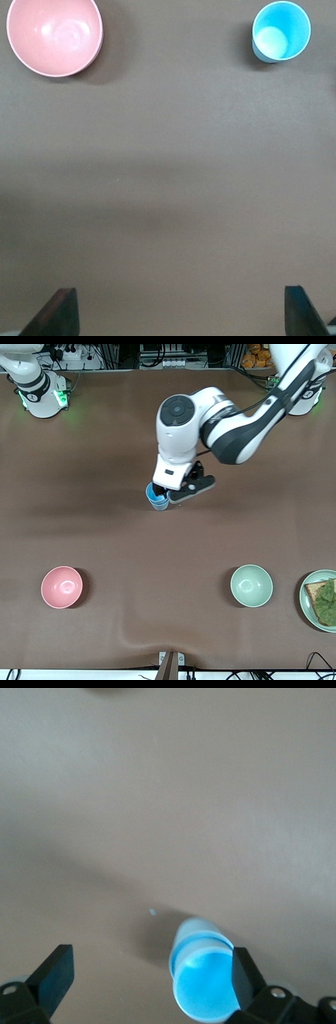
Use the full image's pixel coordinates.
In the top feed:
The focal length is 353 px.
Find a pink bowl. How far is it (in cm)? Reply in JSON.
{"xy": [55, 25], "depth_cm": 52.1}
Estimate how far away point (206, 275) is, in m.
0.579
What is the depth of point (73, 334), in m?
0.145
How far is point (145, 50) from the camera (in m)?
0.540
